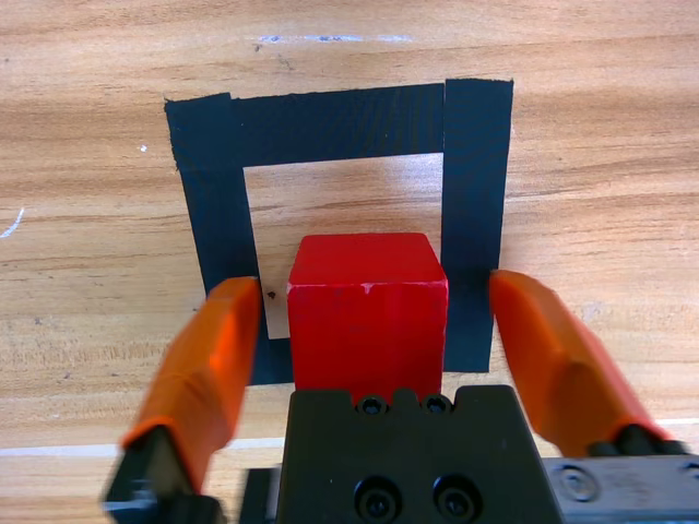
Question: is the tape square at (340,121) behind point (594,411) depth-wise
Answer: yes

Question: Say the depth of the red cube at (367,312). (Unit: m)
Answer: 0.109 metres

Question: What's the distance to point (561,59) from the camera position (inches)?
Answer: 4.8 inches

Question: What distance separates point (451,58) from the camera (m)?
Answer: 0.122 metres

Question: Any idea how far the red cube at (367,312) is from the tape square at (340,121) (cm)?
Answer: 5.9 centimetres

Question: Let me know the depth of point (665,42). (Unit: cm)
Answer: 12.0 centimetres

